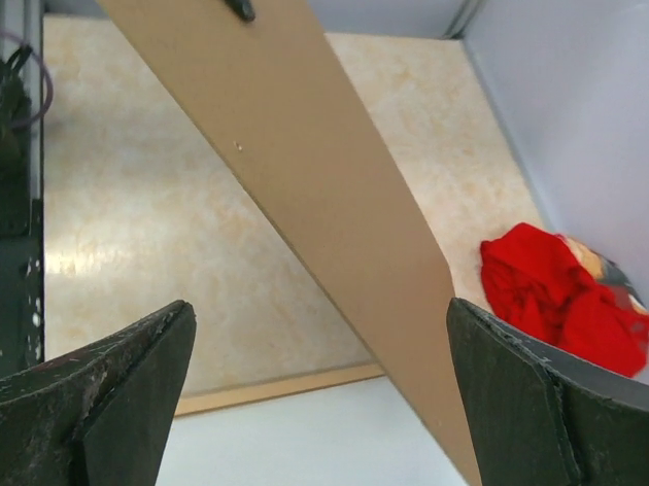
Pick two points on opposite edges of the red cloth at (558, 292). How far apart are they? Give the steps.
True size ≈ 23.4 cm
Edges: (481, 254), (648, 337)
Size in pixels = sqrt((648 - 481)^2 + (337 - 254)^2) = 186 px
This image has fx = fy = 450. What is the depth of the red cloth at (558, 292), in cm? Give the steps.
Distance = focal length * true size / size in pixels = 450 * 23.4 / 186 = 56.6 cm
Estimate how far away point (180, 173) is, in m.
0.57
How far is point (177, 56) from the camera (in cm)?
17.0
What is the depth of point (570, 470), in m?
0.07
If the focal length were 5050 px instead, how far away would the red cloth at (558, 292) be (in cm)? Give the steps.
Distance = focal length * true size / size in pixels = 5050 * 23.4 / 186 = 635.3 cm
